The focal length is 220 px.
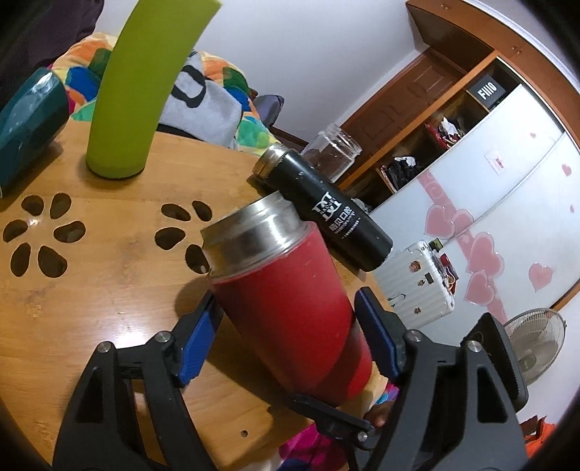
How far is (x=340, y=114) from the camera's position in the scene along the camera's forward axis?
226.6cm

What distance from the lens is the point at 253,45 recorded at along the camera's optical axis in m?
1.199

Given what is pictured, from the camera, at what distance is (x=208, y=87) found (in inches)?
17.30

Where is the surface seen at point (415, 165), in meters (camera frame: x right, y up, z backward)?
(0.973, 0.531, -1.476)

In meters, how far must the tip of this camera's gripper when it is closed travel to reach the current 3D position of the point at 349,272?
0.185

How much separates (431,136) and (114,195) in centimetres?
170.2

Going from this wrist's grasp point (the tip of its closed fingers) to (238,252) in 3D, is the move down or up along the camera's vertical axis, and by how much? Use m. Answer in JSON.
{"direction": "up", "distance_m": 0.027}

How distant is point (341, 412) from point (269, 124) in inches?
75.39

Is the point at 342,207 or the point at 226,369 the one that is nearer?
the point at 226,369

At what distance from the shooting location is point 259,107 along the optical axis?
5.177ft

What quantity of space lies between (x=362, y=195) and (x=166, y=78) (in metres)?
1.840

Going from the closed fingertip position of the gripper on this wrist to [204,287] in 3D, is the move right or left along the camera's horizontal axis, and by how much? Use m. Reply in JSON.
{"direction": "left", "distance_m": 0.062}

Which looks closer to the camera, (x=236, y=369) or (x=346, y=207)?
(x=236, y=369)

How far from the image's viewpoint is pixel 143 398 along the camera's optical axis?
0.075 meters

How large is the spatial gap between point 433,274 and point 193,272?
93.7 cm

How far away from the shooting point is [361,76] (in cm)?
181.6

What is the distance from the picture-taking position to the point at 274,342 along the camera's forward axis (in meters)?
0.097

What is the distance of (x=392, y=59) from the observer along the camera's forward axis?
5.504ft

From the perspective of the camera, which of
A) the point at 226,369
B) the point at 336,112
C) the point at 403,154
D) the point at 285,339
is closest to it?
the point at 285,339

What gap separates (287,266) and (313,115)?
243.6cm

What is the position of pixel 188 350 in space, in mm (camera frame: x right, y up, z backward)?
(-40, -46, -72)

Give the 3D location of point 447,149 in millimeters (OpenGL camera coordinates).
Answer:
(1037, 556, -1122)

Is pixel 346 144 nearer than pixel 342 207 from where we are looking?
No

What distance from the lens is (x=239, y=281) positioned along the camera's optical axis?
3.58 inches

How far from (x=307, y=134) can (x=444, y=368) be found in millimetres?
2603

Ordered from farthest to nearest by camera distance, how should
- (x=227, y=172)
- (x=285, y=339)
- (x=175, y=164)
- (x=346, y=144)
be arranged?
(x=346, y=144) → (x=227, y=172) → (x=175, y=164) → (x=285, y=339)

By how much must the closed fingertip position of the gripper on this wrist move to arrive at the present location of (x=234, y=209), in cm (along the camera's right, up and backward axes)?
(-5.7, 6.0, -9.4)
